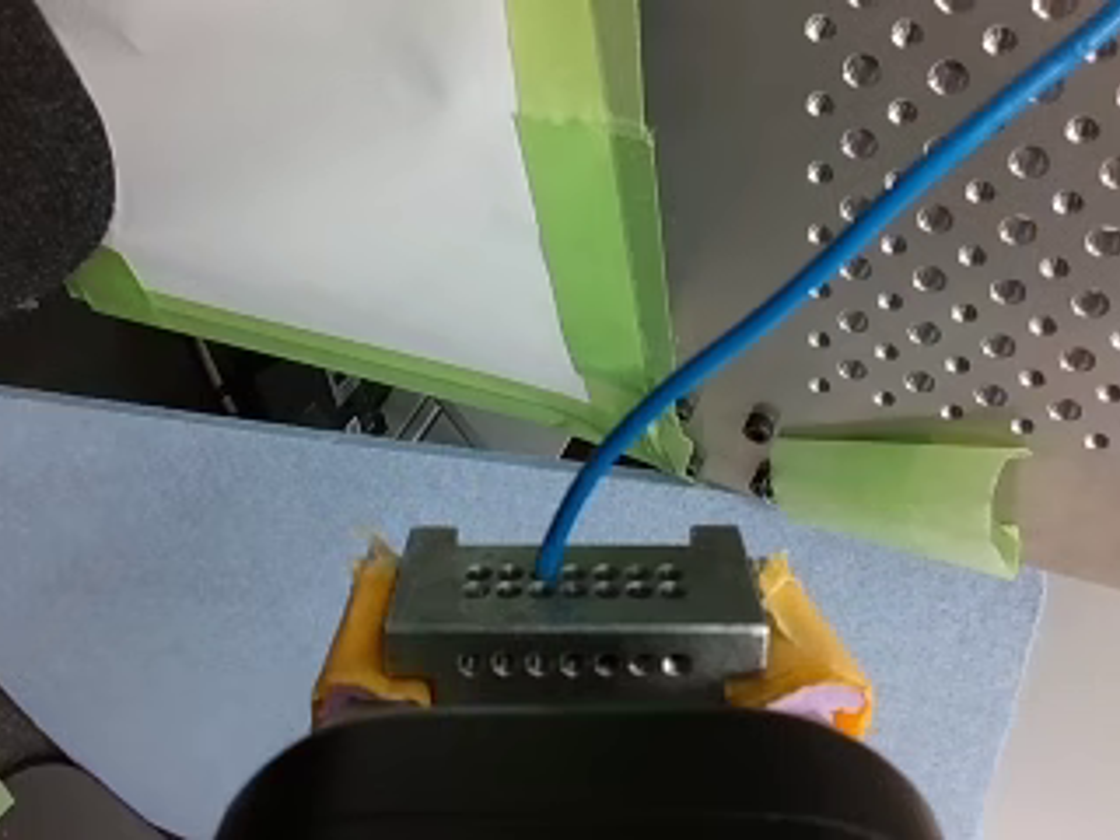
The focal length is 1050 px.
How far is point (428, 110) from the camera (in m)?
0.327
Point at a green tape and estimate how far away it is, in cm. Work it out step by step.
Location: (918, 498)
Edge pixels: (776, 496), (1010, 511)
Size in pixels = sqrt((1010 - 776)^2 + (511 - 496)^2) = 234 px
Real size: about 7.6 cm
Depth = focal length * real size / size in pixels = 1050 * 7.6 / 234 = 34.1 cm
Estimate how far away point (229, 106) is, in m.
0.381
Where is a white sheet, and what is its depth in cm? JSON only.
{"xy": [323, 208], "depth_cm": 39.2}
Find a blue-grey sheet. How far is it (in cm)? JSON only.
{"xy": [124, 540], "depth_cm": 55.6}
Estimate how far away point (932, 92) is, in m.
0.249
